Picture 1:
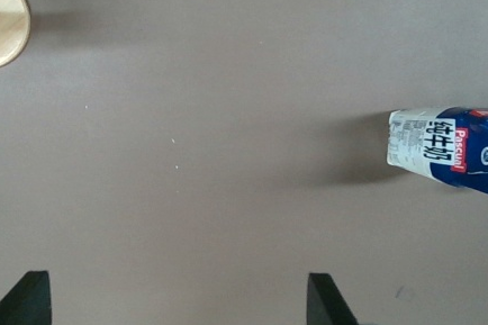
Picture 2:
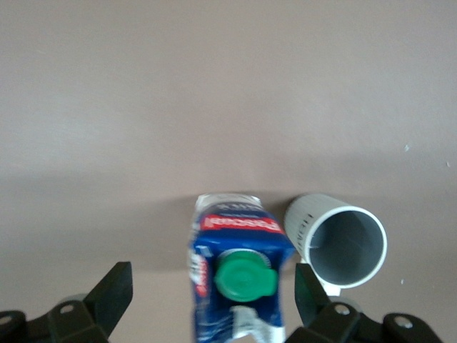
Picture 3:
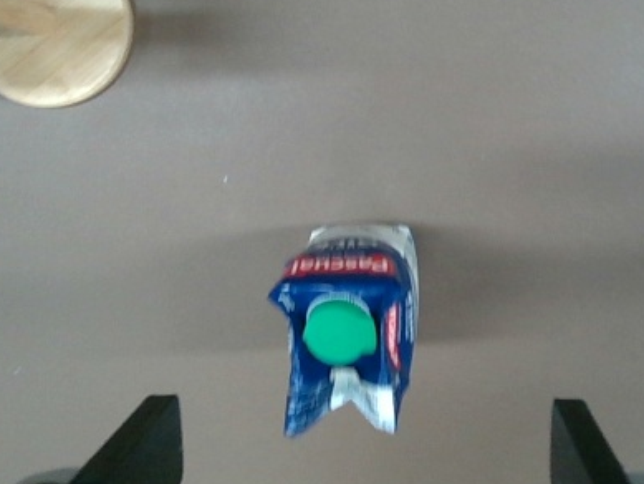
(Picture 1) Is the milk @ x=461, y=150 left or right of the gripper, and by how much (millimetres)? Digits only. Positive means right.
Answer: 276
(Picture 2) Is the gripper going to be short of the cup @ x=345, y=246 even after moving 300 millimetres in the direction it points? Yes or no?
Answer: no
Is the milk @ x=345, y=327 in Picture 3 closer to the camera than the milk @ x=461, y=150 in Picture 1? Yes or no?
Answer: yes
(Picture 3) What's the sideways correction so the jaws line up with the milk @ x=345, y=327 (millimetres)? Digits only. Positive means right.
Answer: -19
